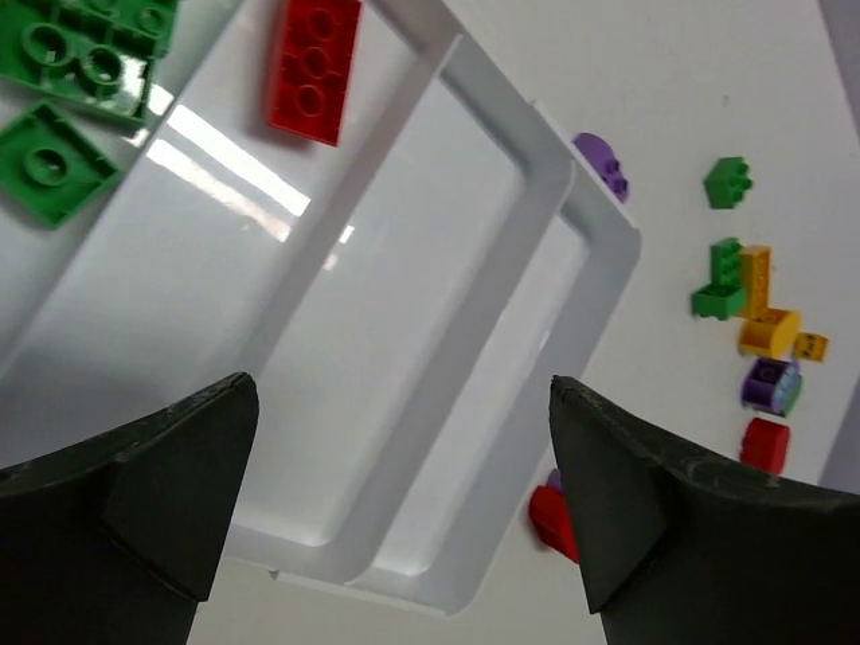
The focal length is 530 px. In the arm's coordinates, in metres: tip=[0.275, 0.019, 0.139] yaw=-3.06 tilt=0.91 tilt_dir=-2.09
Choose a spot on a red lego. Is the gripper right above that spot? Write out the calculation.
Red lego: at (315, 30)
Where the gripper would land: (254, 325)
Error right in the image: about 0.025 m
Error up in the image: about 0.128 m
Image right, in the arm's axes = (cos(yaw), sin(yaw)) = (cos(-3.06), sin(-3.06)) = (-0.997, -0.082)
Image up, in the arm's axes = (-sin(yaw), cos(yaw)) = (0.082, -0.997)
Move = error right * image right + error up * image up = 0.025 * (-0.997, -0.082) + 0.128 * (0.082, -0.997) = (-0.014, -0.130) m
Target = tip + move = (0.275, 0.019) + (-0.014, -0.130) = (0.261, -0.111) m
Length of the move = sqrt((-0.014)^2 + (-0.130)^2) = 0.131 m
Lined up (within 0.02 m)? 0.131 >= 0.02, so no
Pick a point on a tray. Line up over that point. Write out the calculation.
Tray: at (413, 261)
Where the gripper would land: (254, 325)
Error right in the image: about 0.090 m
Error up in the image: about 0.028 m
Image right, in the arm's axes = (cos(yaw), sin(yaw)) = (cos(-3.06), sin(-3.06)) = (-0.997, -0.082)
Image up, in the arm's axes = (-sin(yaw), cos(yaw)) = (0.082, -0.997)
Move = error right * image right + error up * image up = 0.090 * (-0.997, -0.082) + 0.028 * (0.082, -0.997) = (-0.087, -0.035) m
Target = tip + move = (0.275, 0.019) + (-0.087, -0.035) = (0.188, -0.016) m
Length of the move = sqrt((-0.087)^2 + (-0.035)^2) = 0.094 m
Lined up already (within 0.02 m)? 0.094 >= 0.02, so no
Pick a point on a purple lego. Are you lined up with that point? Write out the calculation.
Purple lego: at (593, 147)
Where the gripper would land: (254, 325)
Error right in the image: about 0.225 m
Error up in the image: about 0.099 m
Image right, in the arm's axes = (cos(yaw), sin(yaw)) = (cos(-3.06), sin(-3.06)) = (-0.997, -0.082)
Image up, in the arm's axes = (-sin(yaw), cos(yaw)) = (0.082, -0.997)
Move = error right * image right + error up * image up = 0.225 * (-0.997, -0.082) + 0.099 * (0.082, -0.997) = (-0.216, -0.117) m
Target = tip + move = (0.275, 0.019) + (-0.216, -0.117) = (0.059, -0.098) m
Length of the move = sqrt((-0.216)^2 + (-0.117)^2) = 0.246 m
Lined up (within 0.02 m)? 0.246 >= 0.02, so no
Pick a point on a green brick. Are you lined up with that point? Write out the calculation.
Green brick: at (715, 301)
Where the gripper would land: (254, 325)
Error right in the image: about 0.395 m
Error up in the image: about -0.016 m (measured parallel to the ground, though from here the point appears above the landing spot)
Image right, in the arm's axes = (cos(yaw), sin(yaw)) = (cos(-3.06), sin(-3.06)) = (-0.997, -0.082)
Image up, in the arm's axes = (-sin(yaw), cos(yaw)) = (0.082, -0.997)
Move = error right * image right + error up * image up = 0.395 * (-0.997, -0.082) + (-0.016) * (0.082, -0.997) = (-0.395, -0.016) m
Target = tip + move = (0.275, 0.019) + (-0.395, -0.016) = (-0.120, 0.003) m
Length of the move = sqrt((-0.395)^2 + (-0.016)^2) = 0.395 m
Lined up (within 0.02 m)? 0.395 >= 0.02, so no
